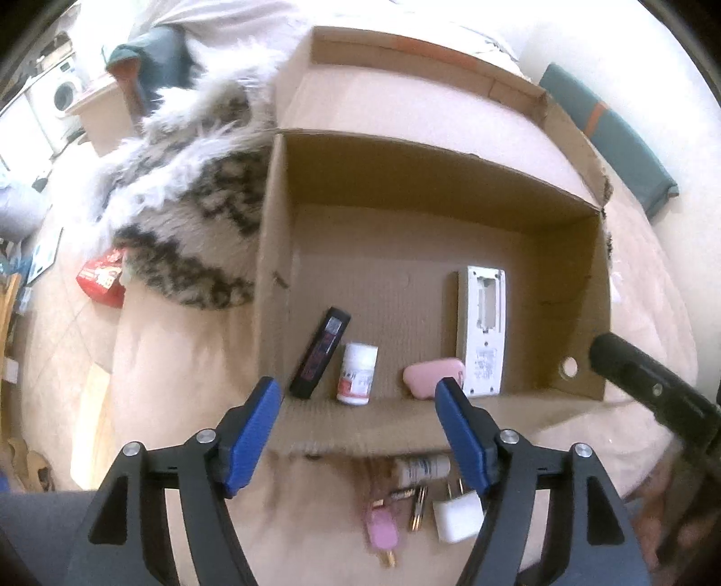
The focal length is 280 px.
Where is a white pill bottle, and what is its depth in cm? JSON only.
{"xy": [357, 380], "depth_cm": 20.7}
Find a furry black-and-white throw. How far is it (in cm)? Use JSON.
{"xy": [189, 203], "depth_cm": 18.1}
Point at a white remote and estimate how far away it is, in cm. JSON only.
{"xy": [481, 329], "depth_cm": 22.8}
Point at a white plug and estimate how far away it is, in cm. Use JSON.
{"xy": [458, 519], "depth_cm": 16.6}
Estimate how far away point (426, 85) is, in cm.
19.8
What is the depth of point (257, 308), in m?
0.13
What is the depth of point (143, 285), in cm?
22.8
